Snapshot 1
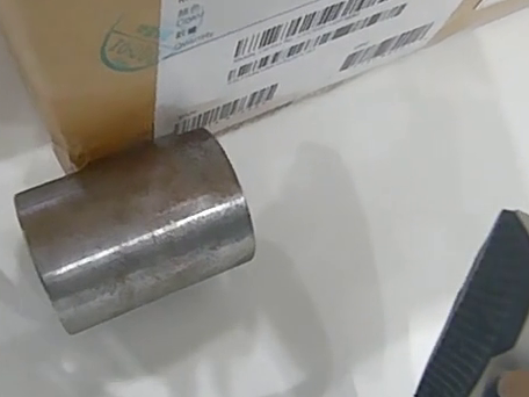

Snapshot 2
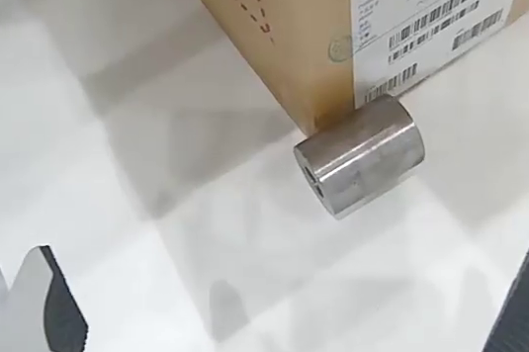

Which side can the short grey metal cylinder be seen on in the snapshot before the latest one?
left
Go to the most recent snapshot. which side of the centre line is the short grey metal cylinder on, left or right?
right
